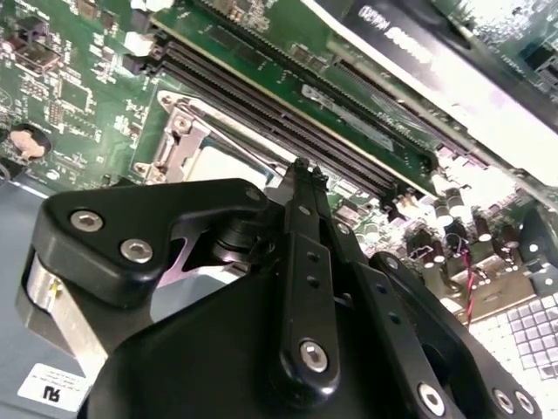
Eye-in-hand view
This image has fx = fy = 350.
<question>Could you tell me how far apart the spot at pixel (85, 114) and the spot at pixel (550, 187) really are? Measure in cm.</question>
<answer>21.2 cm</answer>
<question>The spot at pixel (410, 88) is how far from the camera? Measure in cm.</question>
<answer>8.4 cm</answer>
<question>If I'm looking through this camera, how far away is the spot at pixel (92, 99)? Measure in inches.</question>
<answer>7.2 in</answer>
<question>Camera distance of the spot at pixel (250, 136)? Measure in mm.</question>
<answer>182 mm</answer>
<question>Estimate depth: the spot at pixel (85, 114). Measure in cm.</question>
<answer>19.2 cm</answer>
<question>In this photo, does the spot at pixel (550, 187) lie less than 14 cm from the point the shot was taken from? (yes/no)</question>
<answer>yes</answer>
